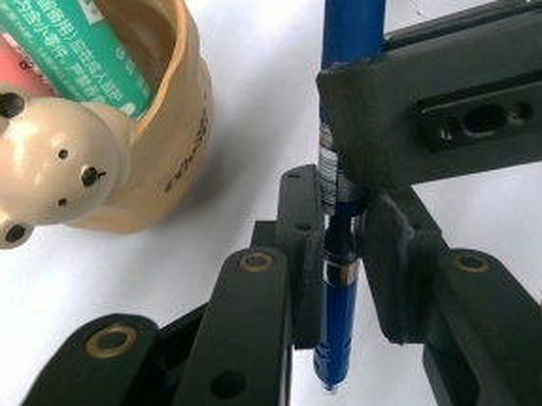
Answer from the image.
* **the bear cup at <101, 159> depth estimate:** 3.6 inches
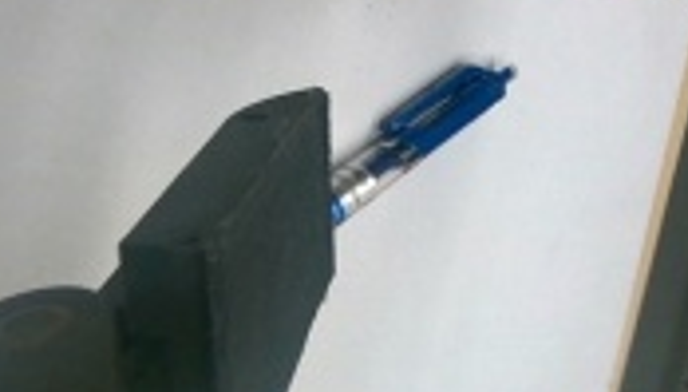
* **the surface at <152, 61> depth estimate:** 6.8 inches
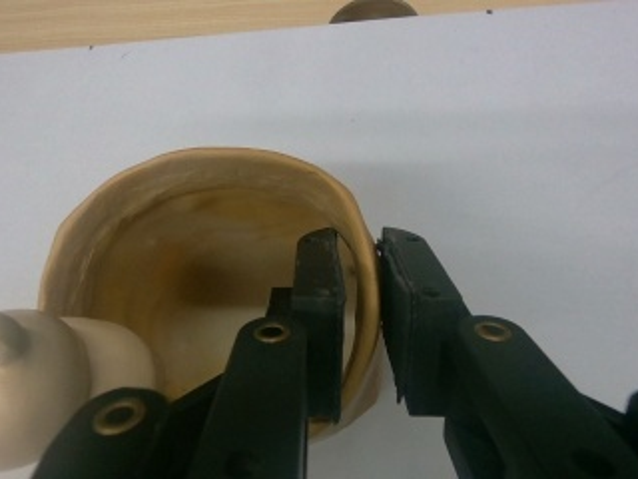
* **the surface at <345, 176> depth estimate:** 7.0 inches
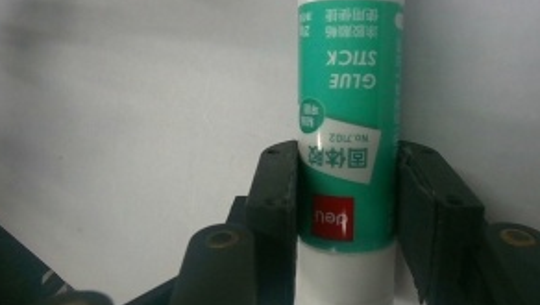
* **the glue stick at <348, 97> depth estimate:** 2.9 inches
